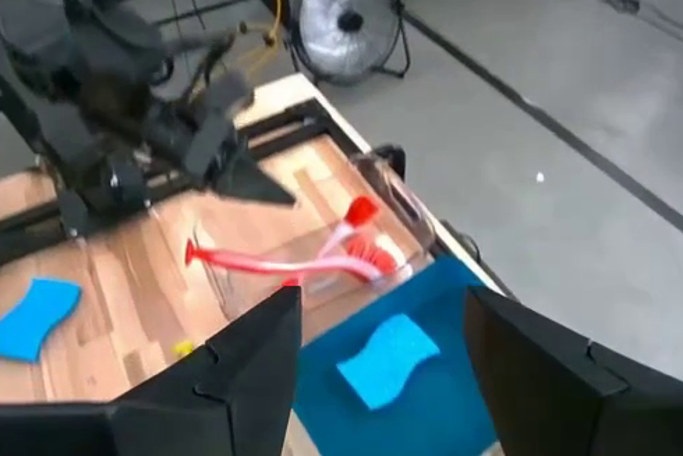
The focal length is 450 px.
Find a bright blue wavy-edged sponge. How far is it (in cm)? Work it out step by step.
Pixel: (375, 371)
Edges: (355, 392), (421, 330)
Size in pixels = √((421 - 355)² + (392 - 330)²) = 91 px
Real size ≈ 10.0 cm
Depth = focal length × real size / size in pixels = 450 × 10.0 / 91 = 49.5 cm
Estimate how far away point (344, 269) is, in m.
0.56
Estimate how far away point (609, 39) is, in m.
2.41
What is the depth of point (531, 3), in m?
2.67
